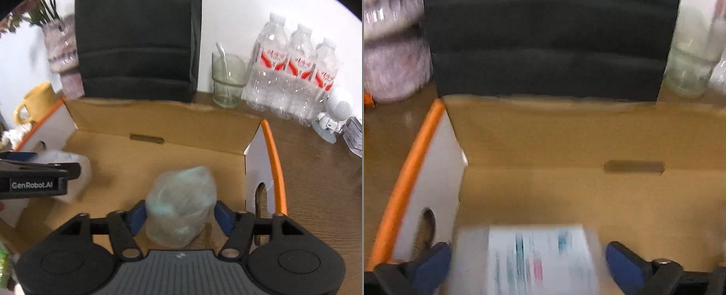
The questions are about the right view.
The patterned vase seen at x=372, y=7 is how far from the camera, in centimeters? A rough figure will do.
About 25 centimeters.

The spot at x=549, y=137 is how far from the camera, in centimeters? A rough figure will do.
About 23 centimeters.

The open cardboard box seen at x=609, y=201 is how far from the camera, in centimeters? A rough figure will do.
About 23 centimeters.

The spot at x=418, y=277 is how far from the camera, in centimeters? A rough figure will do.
About 10 centimeters.

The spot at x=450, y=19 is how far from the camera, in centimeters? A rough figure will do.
About 27 centimeters.

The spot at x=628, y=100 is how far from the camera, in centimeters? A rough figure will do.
About 32 centimeters.

